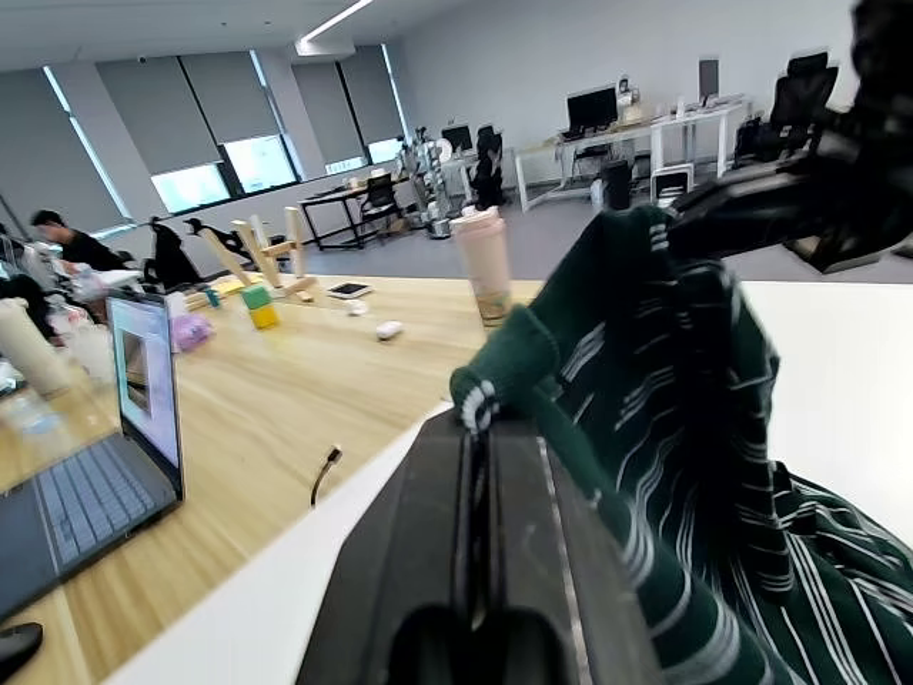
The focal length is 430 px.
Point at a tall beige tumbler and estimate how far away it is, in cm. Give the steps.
Pixel: (482, 264)
Opposite edges: (466, 271), (507, 258)
Span in pixels = sqrt((507 - 466)^2 + (271 - 258)^2) = 43 px
Real span ≈ 6.7 cm
Depth = focal length * real span / span in pixels = 430 * 6.7 / 43 = 67.0 cm
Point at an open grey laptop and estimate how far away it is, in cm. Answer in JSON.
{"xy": [101, 471], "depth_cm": 56.4}
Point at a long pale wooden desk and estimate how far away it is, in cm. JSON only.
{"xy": [286, 387], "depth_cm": 68.0}
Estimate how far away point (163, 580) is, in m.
0.397
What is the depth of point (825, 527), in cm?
25.6
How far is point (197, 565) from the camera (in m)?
0.402
